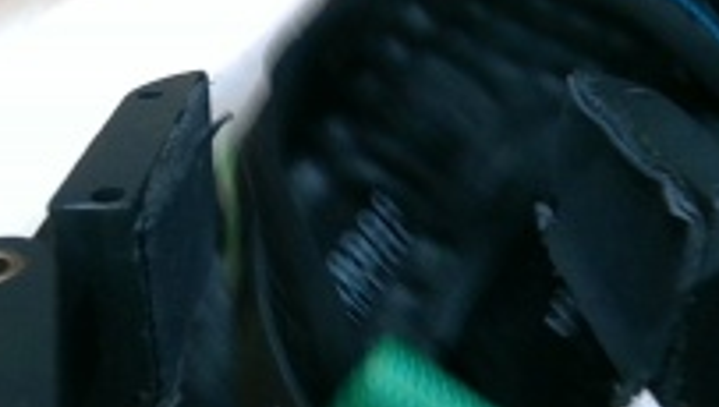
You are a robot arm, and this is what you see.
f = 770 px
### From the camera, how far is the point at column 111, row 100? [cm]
That's 16.8 cm.

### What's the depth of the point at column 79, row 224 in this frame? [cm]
7.5 cm, roughly.

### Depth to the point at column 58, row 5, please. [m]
That's 0.174 m.

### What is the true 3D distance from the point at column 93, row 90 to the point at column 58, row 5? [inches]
Somewhere around 0.9 in.

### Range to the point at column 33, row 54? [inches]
About 6.7 in from the camera.

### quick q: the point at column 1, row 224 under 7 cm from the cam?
no

